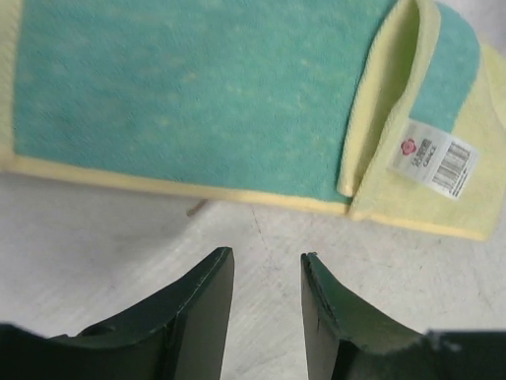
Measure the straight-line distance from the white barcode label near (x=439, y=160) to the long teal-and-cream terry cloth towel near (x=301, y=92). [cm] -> 8.3
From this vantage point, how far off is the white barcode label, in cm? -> 20.9
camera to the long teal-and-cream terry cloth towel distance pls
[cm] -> 19.9
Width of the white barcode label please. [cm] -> 4.0
